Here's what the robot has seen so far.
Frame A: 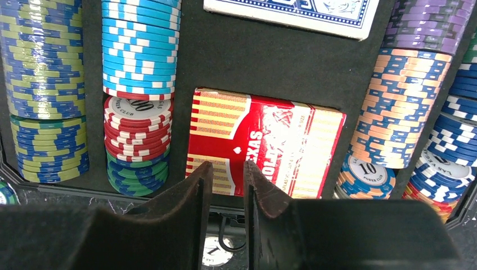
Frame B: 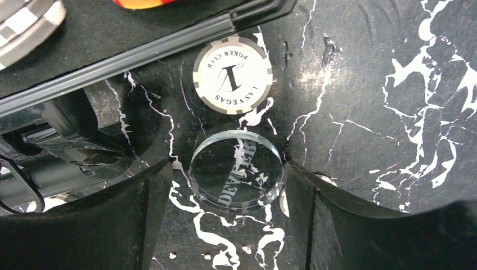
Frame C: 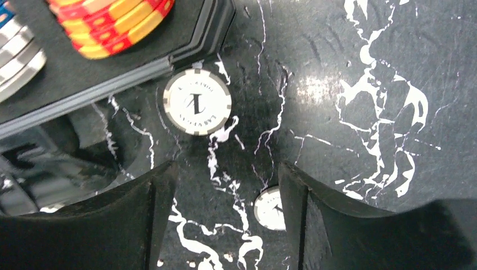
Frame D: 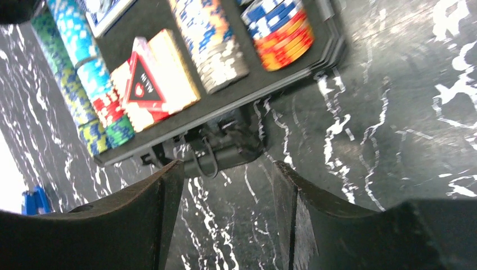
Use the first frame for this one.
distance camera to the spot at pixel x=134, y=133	13.5 cm
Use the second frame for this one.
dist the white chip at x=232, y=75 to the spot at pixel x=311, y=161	7.2 cm
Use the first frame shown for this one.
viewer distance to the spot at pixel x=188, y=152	14.7 cm
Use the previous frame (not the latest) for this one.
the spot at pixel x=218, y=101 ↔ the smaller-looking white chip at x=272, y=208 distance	8.6 cm
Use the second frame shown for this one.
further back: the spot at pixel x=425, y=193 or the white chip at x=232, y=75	the spot at pixel x=425, y=193
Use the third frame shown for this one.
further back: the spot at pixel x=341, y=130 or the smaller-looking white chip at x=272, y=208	the smaller-looking white chip at x=272, y=208
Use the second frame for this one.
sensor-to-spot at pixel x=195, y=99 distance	13.2 cm
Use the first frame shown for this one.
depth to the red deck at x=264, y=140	14.5 cm
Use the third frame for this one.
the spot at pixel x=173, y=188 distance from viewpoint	14.3 cm
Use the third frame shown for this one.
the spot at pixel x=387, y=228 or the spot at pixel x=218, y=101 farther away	the spot at pixel x=218, y=101
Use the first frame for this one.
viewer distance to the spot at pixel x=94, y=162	15.6 cm
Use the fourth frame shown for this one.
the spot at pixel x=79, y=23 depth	25.6 cm
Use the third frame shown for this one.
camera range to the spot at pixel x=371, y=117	14.6 cm
